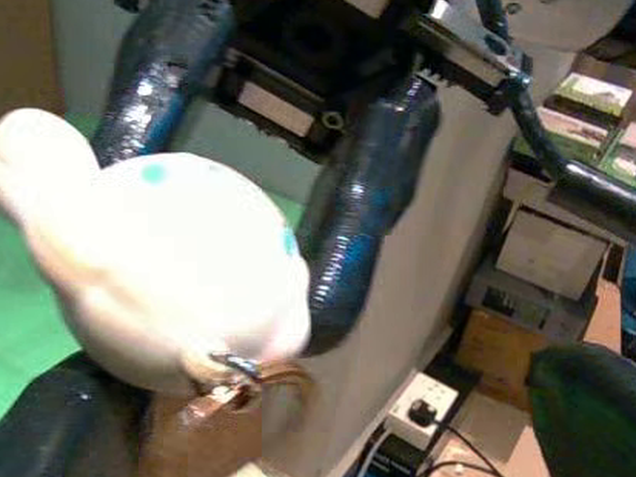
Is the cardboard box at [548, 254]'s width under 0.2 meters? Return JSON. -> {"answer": true}
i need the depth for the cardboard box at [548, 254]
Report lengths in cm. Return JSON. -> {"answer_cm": 114.4}
